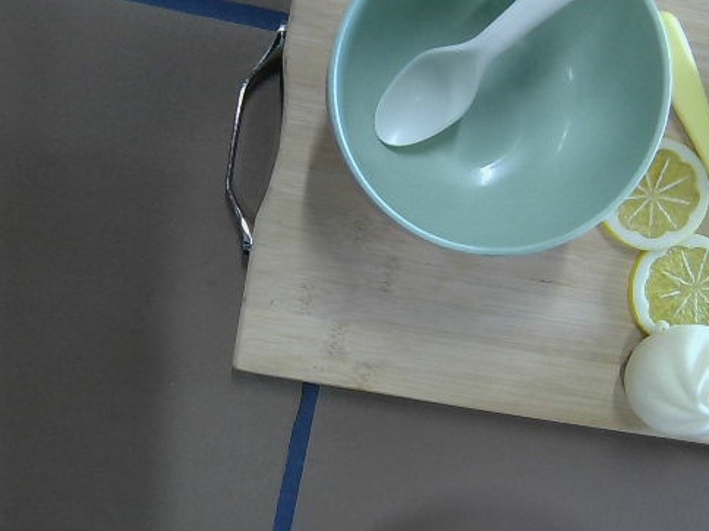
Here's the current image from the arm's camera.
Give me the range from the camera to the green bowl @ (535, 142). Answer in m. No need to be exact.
I'd estimate 0.33m.

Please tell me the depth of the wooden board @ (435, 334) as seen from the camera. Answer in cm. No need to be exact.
That's 35cm.

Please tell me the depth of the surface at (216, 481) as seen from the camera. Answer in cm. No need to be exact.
It's 35cm away.

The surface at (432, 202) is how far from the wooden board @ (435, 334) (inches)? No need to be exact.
Around 3in, point to point.

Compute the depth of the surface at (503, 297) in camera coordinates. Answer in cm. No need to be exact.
36cm.

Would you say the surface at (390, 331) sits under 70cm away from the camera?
yes

